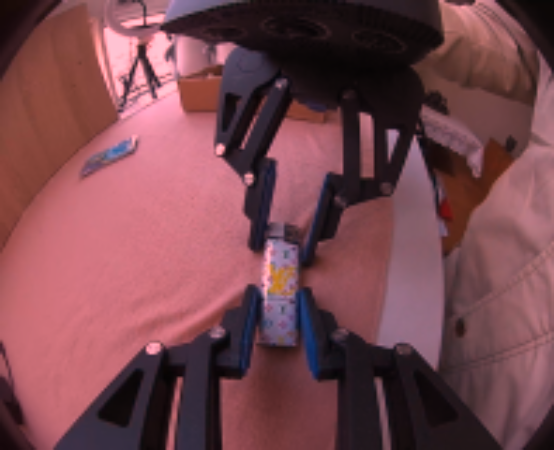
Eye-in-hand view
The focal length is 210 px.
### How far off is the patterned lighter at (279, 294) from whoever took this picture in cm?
11.7 cm

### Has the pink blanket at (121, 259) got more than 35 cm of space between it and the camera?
no

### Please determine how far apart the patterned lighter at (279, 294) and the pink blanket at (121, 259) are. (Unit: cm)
13.7 cm

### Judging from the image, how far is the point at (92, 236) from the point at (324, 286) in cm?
22.5 cm

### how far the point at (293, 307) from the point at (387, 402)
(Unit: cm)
7.3 cm

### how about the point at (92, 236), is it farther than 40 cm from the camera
no

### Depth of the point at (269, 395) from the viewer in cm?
9.9 cm

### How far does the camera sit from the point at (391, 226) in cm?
16.9 cm

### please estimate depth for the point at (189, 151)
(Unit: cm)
23.5 cm

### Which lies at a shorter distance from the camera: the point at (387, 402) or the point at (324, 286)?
the point at (387, 402)

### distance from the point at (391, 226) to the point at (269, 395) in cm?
16.1 cm

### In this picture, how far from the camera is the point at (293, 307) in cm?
11.5 cm

